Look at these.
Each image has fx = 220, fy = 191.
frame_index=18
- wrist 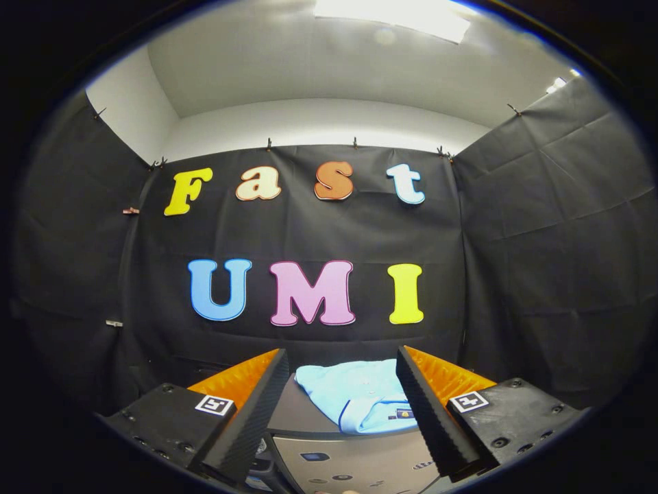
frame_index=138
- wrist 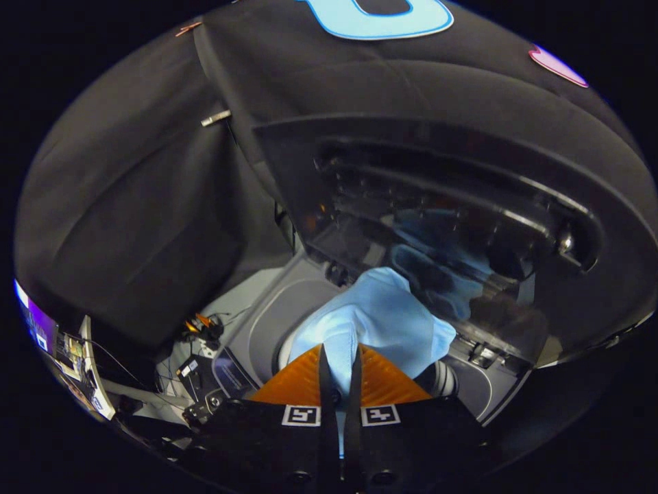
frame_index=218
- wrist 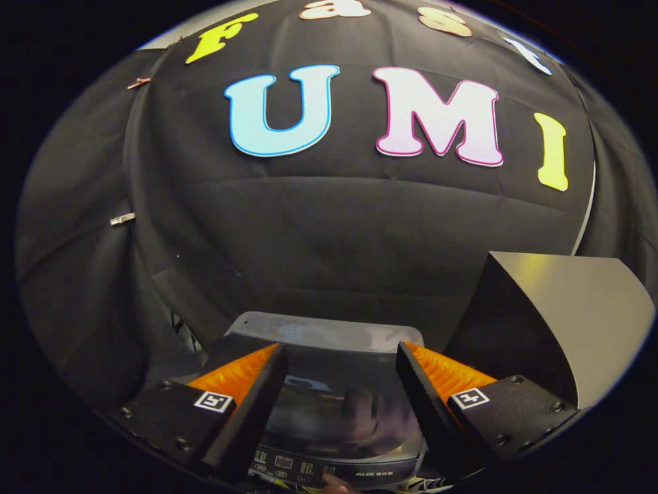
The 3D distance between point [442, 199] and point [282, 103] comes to 20 inches.
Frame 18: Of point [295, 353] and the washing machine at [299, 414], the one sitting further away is point [295, 353].
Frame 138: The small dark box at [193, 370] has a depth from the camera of 29 inches.
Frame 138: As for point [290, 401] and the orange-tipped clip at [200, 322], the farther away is the orange-tipped clip at [200, 322].
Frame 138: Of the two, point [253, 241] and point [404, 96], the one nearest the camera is point [404, 96].
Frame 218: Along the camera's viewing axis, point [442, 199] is 20 inches out.
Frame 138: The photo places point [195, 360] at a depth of 30 inches.
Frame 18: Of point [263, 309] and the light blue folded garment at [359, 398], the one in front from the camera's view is the light blue folded garment at [359, 398].
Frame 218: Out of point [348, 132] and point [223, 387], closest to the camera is point [223, 387].
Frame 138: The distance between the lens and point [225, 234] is 38 inches.
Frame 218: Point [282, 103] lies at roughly 18 inches from the camera.
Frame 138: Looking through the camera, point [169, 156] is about 23 inches away.
